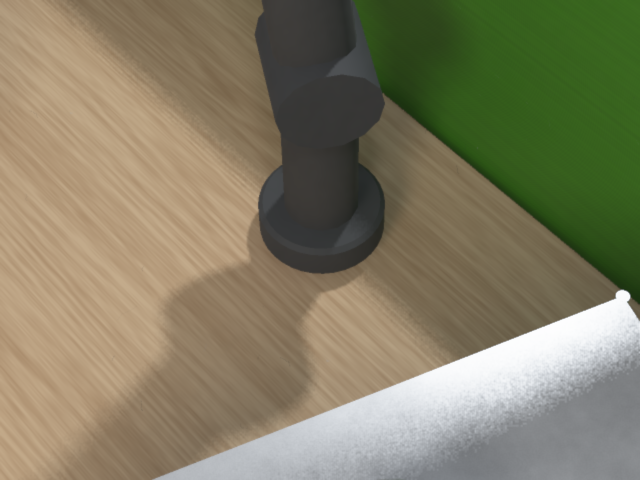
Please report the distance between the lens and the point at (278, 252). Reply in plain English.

The depth is 1.21 meters.

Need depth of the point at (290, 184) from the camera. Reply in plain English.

Roughly 1.16 meters from the viewpoint.

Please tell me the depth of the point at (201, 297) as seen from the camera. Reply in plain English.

About 1.20 meters from the camera.

